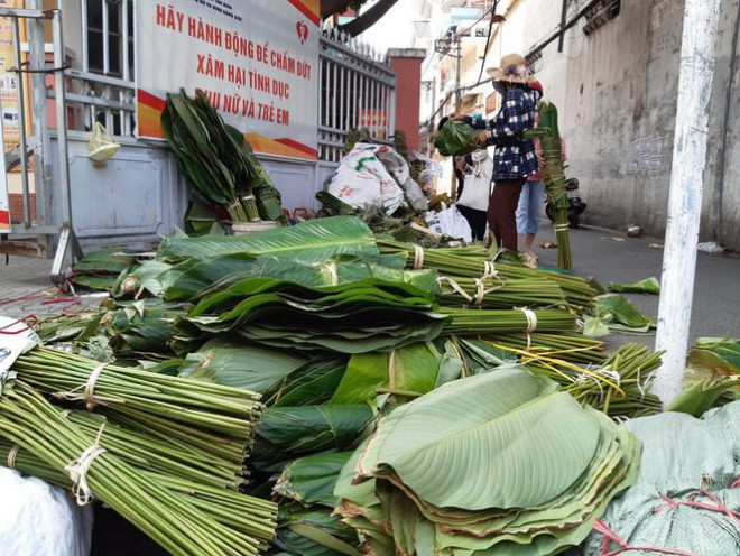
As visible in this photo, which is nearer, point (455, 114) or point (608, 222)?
point (455, 114)

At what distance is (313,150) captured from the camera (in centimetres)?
812

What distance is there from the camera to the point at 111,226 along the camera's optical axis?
4.67 meters

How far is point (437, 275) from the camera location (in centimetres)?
266

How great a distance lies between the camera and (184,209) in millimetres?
5453

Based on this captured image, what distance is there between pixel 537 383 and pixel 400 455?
72cm

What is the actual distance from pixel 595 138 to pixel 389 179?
908 centimetres

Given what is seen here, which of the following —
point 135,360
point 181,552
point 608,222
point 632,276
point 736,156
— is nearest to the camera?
point 181,552

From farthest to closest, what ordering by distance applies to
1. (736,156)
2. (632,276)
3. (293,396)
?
(736,156), (632,276), (293,396)

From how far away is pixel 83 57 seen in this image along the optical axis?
4.46 meters

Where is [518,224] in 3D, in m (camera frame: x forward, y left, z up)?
(6.09, -1.46, 0.52)

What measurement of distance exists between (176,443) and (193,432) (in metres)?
0.06

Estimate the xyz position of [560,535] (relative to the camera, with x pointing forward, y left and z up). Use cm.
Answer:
(139, -43, -58)

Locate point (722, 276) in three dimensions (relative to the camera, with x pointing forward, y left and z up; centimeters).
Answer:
(586, -333, 2)

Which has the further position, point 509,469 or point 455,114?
point 455,114

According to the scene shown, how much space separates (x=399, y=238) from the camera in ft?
14.4

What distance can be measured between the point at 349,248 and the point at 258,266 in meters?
0.48

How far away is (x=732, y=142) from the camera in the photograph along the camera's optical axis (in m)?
8.02

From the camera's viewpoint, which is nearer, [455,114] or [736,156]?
[455,114]

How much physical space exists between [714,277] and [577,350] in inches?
159

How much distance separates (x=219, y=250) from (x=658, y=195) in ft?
32.3

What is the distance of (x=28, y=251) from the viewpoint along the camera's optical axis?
4.24 metres

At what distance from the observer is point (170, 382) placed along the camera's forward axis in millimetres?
1639
